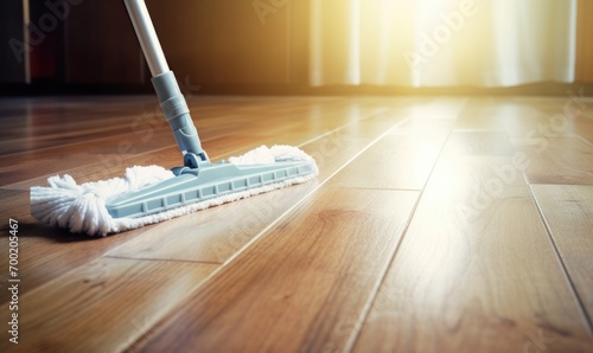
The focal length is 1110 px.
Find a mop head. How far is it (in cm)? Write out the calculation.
Location: (95, 193)
Opposite edges: (31, 212), (316, 165)
Apparent span = √((316 - 31)² + (212 - 165)²) = 289 px
Real span ≈ 38.7 cm
Distance = focal length · real span / apparent span = 1110 · 38.7 / 289 = 148.6 cm
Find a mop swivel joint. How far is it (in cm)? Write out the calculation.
Location: (179, 120)
Opposite edges: (161, 74), (199, 167)
Apparent span = √((199 - 161)² + (167 - 74)²) = 100 px
Real span ≈ 15.0 cm
Distance = focal length · real span / apparent span = 1110 · 15.0 / 100 = 166.5 cm
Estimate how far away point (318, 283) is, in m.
1.261
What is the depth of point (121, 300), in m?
1.221
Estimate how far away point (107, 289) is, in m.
1.255
